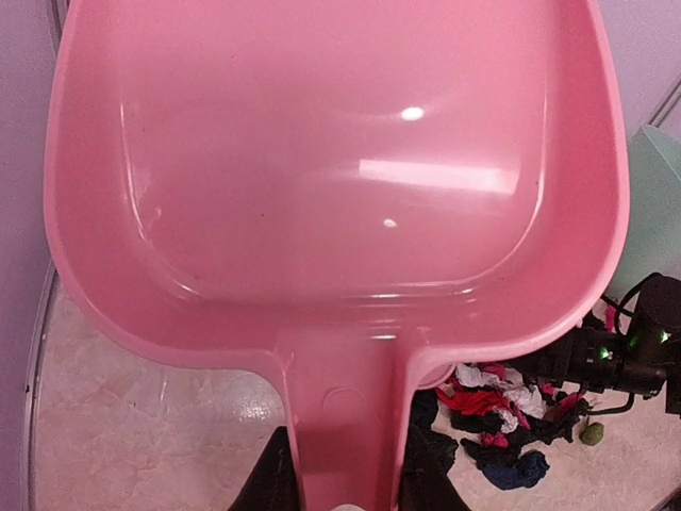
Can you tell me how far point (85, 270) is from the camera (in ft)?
0.23

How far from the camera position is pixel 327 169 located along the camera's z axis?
95 mm

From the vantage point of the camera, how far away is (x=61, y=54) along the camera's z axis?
0.07 metres

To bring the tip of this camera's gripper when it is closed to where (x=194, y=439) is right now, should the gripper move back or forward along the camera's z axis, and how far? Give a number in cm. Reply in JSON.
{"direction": "forward", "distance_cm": 23.8}

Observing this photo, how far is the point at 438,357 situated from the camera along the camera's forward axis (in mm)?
70

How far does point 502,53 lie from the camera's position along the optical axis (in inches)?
3.60

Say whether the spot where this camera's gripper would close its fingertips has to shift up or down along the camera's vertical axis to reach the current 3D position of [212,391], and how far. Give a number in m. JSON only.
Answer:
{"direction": "down", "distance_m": 0.092}

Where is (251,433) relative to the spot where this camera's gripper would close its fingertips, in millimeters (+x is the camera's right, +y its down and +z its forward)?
(-93, 131, 256)

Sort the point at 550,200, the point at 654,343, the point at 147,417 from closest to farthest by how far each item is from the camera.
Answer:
the point at 550,200 < the point at 654,343 < the point at 147,417

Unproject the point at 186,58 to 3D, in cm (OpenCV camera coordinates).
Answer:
(-4.3, -5.5, 8.9)

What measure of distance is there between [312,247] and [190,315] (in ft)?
0.11

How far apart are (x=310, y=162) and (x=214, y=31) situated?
0.158 feet

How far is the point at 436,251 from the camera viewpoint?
9.6cm

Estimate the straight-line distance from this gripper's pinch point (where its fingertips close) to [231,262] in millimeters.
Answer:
57

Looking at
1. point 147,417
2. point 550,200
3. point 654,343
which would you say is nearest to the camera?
point 550,200

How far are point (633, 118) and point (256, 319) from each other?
98.3 cm

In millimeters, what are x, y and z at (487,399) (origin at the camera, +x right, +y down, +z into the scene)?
(165, 162, 383)

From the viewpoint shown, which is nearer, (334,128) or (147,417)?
(334,128)

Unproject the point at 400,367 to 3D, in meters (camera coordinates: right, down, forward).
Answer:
(0.011, 0.022, 0.070)

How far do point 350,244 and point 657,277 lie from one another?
32.0 centimetres

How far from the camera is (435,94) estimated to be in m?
0.09

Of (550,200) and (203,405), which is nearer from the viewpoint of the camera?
(550,200)

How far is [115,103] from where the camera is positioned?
0.09 m

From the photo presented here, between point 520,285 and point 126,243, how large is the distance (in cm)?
10.4

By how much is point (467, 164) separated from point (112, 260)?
0.10 meters

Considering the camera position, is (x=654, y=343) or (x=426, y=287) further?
(x=654, y=343)

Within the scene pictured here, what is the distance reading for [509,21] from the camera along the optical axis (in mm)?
89
